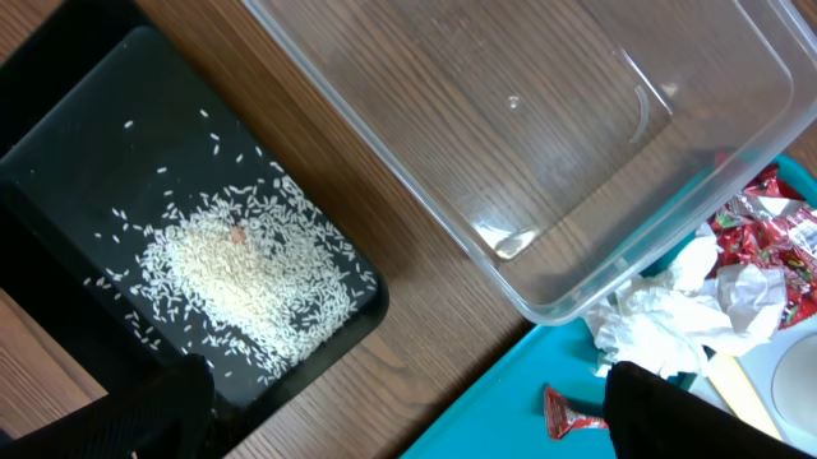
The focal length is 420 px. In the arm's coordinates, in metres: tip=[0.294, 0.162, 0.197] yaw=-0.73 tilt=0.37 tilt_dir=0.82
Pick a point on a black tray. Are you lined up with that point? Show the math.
Black tray: pixel (78, 171)
Going straight down, the gripper lands at: (405, 253)
Gap right in the picture ≈ -0.232 m
Gap up in the picture ≈ 0.055 m
Picture right, in the arm's axes = (cos(yaw), sin(yaw)) = (cos(-0.73), sin(-0.73)) = (0.745, -0.667)
Picture up, in the arm's axes = (-sin(yaw), cos(yaw)) = (0.667, 0.745)
Move = gap right × picture right + gap up × picture up = -0.232 × (0.745, -0.667) + 0.055 × (0.667, 0.745) = (-0.136, 0.196) m
Goal = tip + move = (0.294, 0.162) + (-0.136, 0.196) = (0.158, 0.358) m
Distance to move = √((-0.136)² + 0.196²) = 0.239 m
Lined up (within 0.02 m)? 0.239 ≥ 0.02, so no
